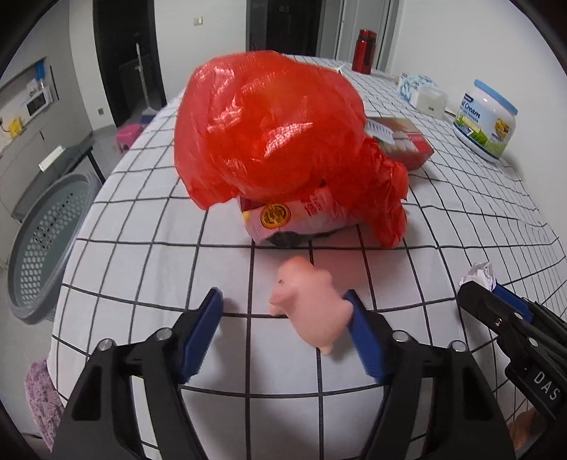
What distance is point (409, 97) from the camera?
0.397 meters

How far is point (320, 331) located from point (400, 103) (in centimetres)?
54.2

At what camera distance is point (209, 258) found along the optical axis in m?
0.139

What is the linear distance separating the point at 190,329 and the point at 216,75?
0.101 m

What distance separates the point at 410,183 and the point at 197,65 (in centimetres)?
230.5

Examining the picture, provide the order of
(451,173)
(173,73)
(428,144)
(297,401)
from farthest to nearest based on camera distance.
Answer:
(173,73), (451,173), (428,144), (297,401)

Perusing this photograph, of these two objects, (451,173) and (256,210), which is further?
(451,173)

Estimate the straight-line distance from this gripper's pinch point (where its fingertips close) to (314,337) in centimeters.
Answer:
4.1

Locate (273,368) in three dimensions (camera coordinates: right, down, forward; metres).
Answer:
(-0.005, 0.071, 0.102)

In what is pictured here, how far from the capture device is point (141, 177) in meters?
0.185

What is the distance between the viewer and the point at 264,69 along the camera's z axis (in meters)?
0.062

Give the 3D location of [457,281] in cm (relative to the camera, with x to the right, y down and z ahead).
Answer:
(14.3, 3.7, 13.4)

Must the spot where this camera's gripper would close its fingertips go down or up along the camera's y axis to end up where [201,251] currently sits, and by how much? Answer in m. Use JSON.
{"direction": "up", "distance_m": 0.025}

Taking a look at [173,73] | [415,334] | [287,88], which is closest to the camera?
[287,88]

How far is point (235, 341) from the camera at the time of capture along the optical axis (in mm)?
109

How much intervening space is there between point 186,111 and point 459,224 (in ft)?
0.812

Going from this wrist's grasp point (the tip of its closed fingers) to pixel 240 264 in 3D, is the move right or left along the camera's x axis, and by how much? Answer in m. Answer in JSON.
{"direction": "left", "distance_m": 0.028}

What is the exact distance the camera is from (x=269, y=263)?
0.458ft

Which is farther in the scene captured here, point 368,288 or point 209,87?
point 368,288

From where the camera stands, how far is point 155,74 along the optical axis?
4.849ft

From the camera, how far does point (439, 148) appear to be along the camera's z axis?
27.1 cm

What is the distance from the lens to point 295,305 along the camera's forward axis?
0.317 feet

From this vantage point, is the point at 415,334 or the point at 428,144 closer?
the point at 415,334

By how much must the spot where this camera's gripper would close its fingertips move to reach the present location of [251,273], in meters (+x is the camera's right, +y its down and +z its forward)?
(-0.020, -0.012, 0.004)

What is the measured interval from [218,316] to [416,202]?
0.196 meters

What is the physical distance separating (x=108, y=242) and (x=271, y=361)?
158 mm

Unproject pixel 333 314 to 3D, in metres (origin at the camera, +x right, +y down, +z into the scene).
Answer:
(0.023, 0.036, 0.094)
